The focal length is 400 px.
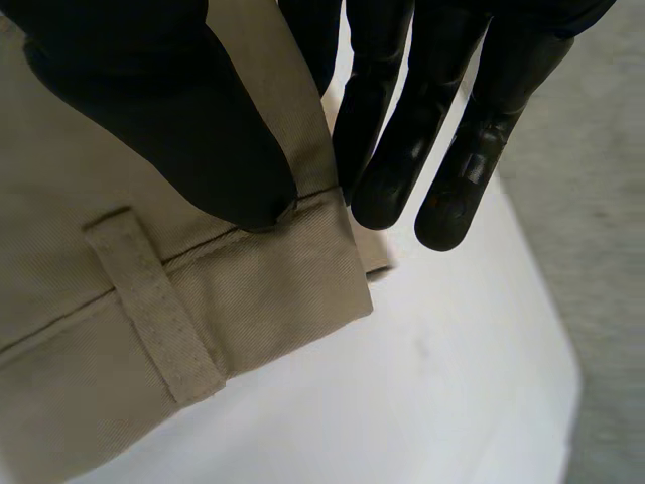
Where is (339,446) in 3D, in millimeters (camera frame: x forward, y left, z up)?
(245, -12, -129)

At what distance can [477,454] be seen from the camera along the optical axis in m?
0.344

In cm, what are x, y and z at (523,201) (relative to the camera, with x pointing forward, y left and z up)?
(61.5, -31.8, 5.9)

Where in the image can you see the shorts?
(151,303)

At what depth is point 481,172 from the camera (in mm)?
111

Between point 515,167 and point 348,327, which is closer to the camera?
point 348,327

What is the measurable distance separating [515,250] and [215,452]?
51.8 centimetres

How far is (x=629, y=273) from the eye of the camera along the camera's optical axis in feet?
1.815

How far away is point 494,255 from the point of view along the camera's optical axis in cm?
50.8

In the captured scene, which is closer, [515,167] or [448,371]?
[448,371]

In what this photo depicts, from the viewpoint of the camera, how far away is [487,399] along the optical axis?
384mm

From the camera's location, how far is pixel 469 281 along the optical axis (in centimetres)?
43.4

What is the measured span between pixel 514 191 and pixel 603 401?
1.176 ft

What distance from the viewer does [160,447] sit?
17.6 centimetres

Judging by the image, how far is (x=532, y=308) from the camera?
0.553 metres

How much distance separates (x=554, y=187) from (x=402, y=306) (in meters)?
0.397

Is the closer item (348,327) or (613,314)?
(348,327)

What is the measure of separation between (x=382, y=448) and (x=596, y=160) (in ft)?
1.651
